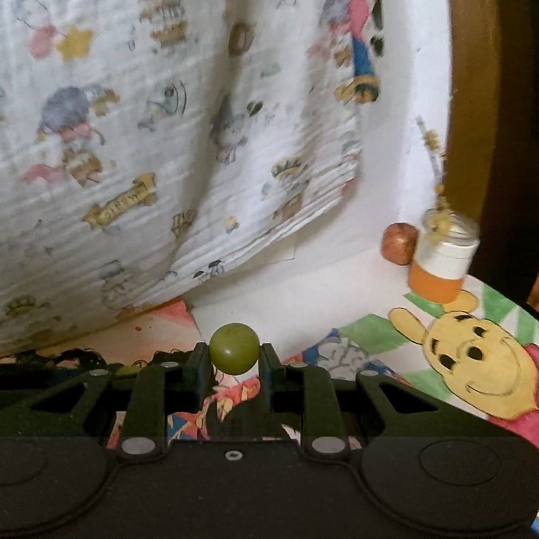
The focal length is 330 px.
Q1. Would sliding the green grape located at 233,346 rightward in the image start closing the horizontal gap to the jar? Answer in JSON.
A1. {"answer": "yes"}

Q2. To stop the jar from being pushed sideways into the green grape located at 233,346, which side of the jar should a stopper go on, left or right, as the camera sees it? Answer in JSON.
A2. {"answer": "left"}

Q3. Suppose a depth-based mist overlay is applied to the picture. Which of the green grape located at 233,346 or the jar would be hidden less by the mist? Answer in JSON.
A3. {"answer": "the green grape"}

